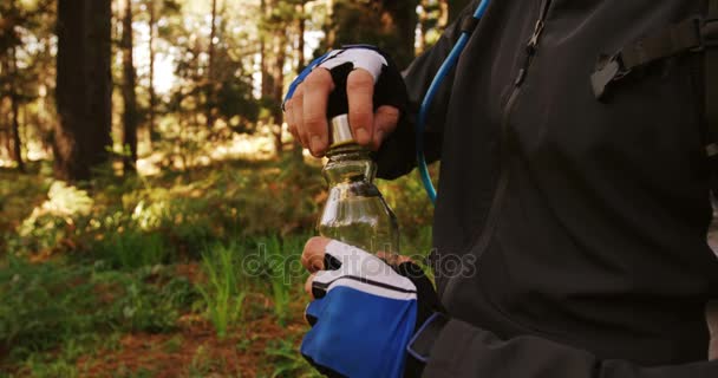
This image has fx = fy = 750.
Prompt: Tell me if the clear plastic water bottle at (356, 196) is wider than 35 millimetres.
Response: Yes.

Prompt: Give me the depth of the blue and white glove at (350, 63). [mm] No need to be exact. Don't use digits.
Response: Seven hundred one millimetres.

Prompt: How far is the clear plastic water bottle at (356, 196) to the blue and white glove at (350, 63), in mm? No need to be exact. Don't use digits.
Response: One hundred sixty-two millimetres.

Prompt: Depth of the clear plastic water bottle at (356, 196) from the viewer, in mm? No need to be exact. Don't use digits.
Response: Eight hundred four millimetres.

